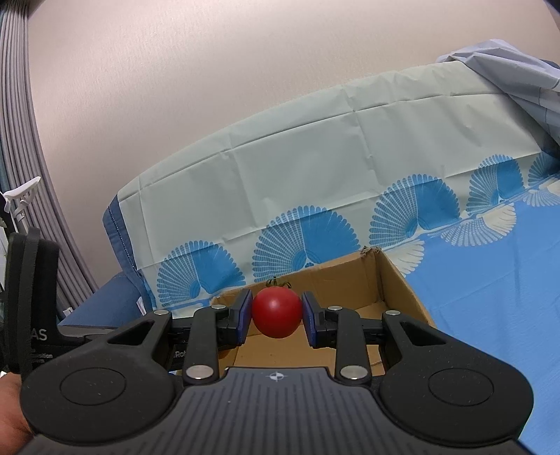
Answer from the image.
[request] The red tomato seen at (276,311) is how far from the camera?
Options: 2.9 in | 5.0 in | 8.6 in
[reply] 5.0 in
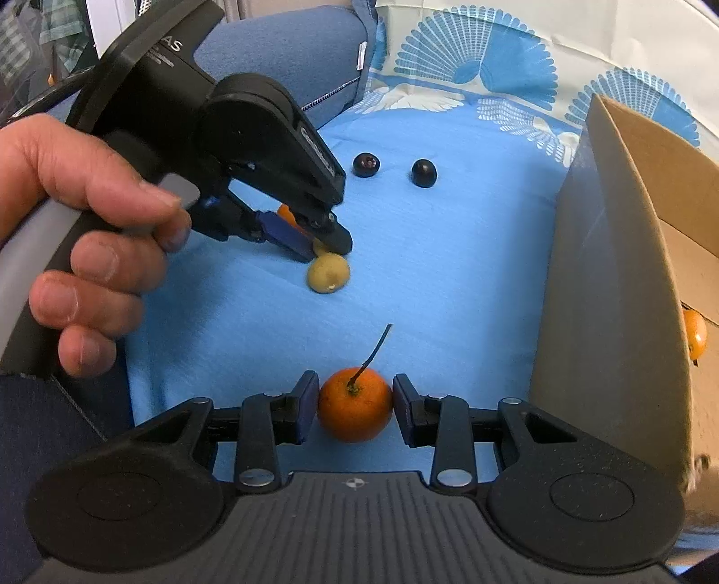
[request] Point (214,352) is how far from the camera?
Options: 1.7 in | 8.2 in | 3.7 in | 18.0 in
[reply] 8.2 in
